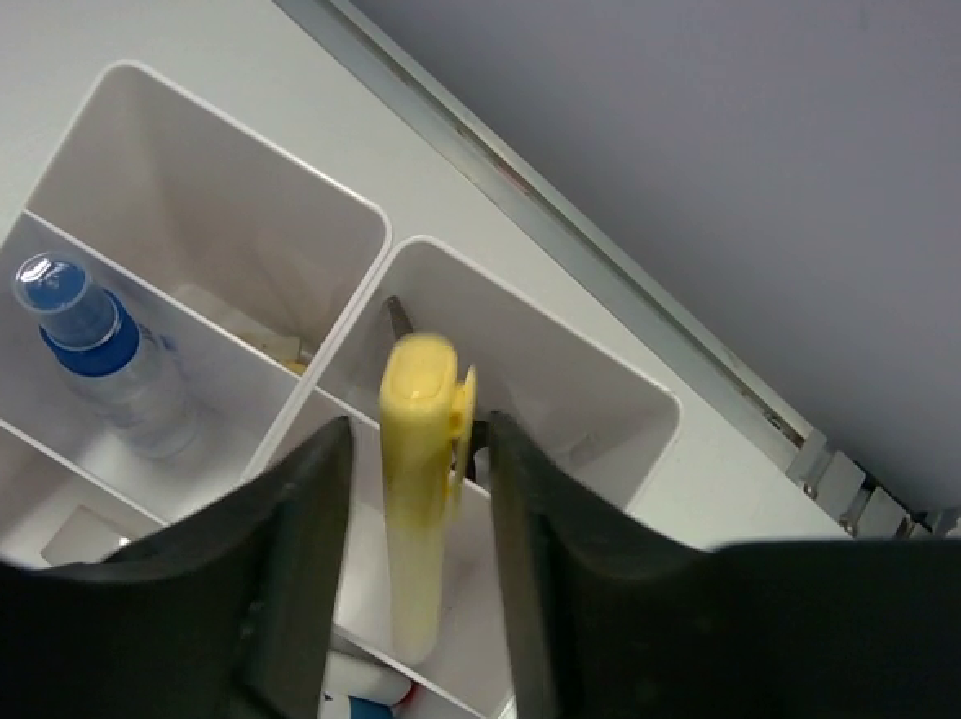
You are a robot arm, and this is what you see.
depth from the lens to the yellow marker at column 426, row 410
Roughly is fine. 13 centimetres.
